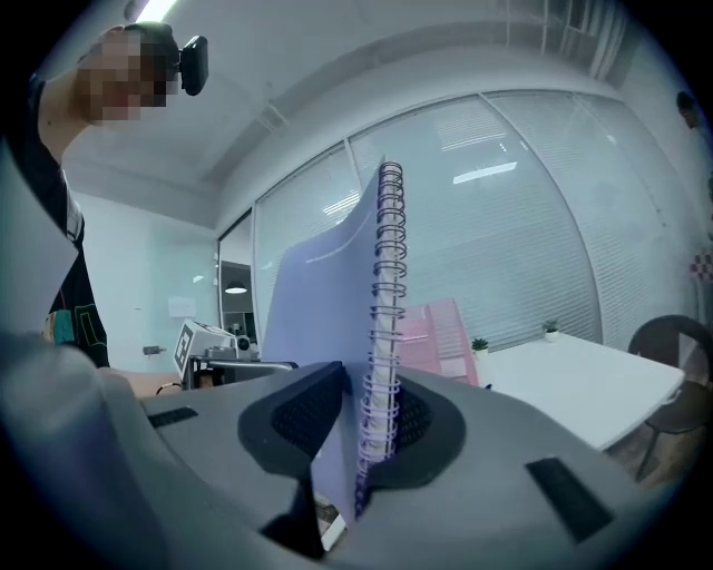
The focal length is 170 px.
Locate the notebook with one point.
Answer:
[384, 333]

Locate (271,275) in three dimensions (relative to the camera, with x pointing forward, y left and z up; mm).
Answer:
(1287, 706, 51)

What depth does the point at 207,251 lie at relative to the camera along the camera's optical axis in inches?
69.28

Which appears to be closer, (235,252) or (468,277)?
(468,277)

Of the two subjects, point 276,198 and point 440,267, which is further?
point 276,198

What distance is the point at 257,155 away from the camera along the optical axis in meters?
1.704

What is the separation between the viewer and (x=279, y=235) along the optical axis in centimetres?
131.1

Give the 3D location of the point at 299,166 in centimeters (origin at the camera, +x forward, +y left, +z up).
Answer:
(127.8, 51.8, 102.6)

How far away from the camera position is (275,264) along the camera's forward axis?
1.279 meters

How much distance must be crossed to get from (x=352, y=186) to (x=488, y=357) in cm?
122.4

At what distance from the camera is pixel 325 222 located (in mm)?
1099

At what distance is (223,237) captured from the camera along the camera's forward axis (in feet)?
6.206

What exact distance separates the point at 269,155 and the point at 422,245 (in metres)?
2.051

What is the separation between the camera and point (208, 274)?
1.722 m

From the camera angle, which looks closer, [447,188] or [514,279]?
[514,279]

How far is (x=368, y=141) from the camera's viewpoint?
3.366 feet

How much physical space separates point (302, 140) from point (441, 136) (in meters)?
1.311

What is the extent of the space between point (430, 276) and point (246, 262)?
1986 millimetres
